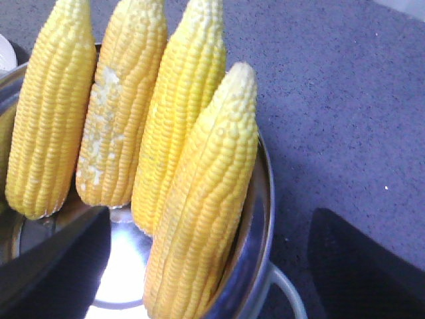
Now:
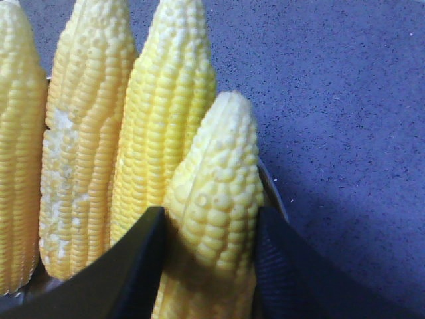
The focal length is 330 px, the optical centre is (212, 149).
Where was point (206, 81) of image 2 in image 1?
[220, 55]
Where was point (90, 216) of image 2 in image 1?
[122, 153]
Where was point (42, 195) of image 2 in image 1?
[84, 135]
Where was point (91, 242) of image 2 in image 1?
[120, 174]
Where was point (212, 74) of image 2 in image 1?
[224, 50]
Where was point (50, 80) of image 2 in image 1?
[100, 46]
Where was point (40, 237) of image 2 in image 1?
[78, 169]
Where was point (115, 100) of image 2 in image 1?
[150, 65]
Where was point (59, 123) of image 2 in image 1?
[107, 78]
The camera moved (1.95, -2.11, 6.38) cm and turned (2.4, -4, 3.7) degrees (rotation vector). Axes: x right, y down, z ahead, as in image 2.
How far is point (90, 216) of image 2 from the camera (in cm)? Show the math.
Match in image 1: (122, 153)
Lens distortion: small
Corrected for the turn = (122, 153) rotated by (-2.4, 4, -3.7) degrees = (147, 172)
Disparity in x = 147 - 90 = 57 px
Pixels from centre = 147 - 212 = -65 px
Depth = (focal length * move right - pixels from centre * move ahead) / disparity = (330 * 1.95 - (-65) * 6.38) / 57 = (643.5 - (-414.7)) / 57 = 1058.2 / 57 = 18.6 cm
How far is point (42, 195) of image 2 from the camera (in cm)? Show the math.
Match in image 1: (84, 135)
Lens distortion: small
Corrected for the turn = (84, 135) rotated by (-2.4, 4, -3.7) degrees = (110, 156)
Disparity in x = 110 - 42 = 68 px
Pixels from centre = 110 - 212 = -102 px
Depth = (focal length * move right - pixels from centre * move ahead) / disparity = (330 * 1.95 - (-102) * 6.38) / 68 = (643.5 - (-650.76)) / 68 = 1294.26 / 68 = 19.0 cm
